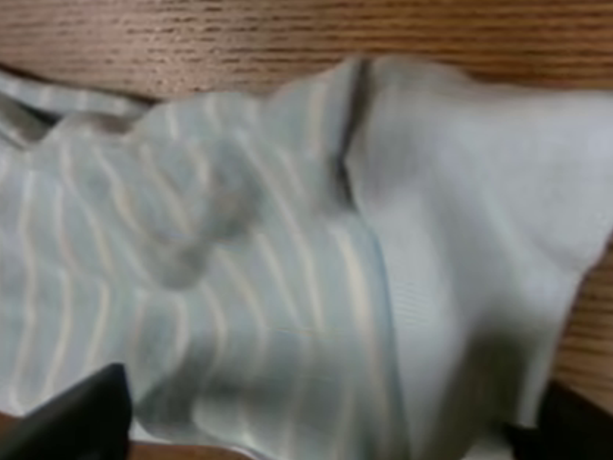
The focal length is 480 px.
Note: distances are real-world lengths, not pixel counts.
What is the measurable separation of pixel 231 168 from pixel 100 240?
38 mm

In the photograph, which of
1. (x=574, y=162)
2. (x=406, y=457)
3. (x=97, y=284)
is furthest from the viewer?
(x=97, y=284)

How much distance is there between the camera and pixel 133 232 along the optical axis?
0.105 metres

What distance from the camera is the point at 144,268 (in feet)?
0.354

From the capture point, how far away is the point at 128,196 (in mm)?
104

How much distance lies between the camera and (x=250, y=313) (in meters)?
0.103

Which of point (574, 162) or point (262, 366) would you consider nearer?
point (574, 162)

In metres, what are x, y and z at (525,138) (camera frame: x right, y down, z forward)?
(0.034, -0.014, 0.071)

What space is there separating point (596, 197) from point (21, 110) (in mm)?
127

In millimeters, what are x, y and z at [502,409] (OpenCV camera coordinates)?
(37, 34, 89)

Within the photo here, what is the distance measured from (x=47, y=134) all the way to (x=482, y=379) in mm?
109

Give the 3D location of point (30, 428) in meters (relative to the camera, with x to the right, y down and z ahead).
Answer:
(-0.038, 0.028, 0.069)

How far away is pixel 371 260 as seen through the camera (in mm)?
88

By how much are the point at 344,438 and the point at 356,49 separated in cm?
7.8

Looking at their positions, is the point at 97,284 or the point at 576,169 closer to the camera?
the point at 576,169

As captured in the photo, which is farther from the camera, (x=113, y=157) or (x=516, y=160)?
(x=113, y=157)

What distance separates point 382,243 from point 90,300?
0.075 meters

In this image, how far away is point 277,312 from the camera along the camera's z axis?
0.100 meters

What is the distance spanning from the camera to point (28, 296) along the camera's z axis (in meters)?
0.125

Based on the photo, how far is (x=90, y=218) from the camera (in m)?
0.109

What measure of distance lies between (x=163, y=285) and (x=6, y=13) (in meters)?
0.076

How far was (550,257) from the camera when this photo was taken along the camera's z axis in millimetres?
78

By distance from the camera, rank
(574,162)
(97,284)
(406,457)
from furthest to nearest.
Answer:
(97,284) → (406,457) → (574,162)
